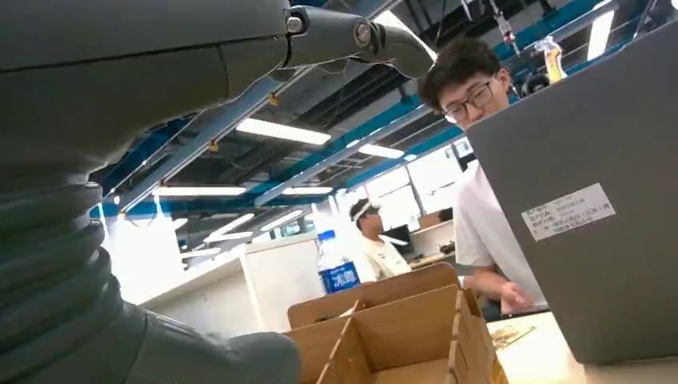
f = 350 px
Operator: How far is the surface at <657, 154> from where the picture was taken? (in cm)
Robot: about 26.7 cm
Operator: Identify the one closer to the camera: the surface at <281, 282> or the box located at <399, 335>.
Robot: the box located at <399, 335>
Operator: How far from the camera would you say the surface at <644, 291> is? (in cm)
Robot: about 29.0 cm
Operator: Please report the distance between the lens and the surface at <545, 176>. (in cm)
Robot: about 30.6 cm
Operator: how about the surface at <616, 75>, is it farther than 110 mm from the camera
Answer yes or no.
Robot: yes
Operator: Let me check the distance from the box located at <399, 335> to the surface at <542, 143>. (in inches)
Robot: about 8.2 in
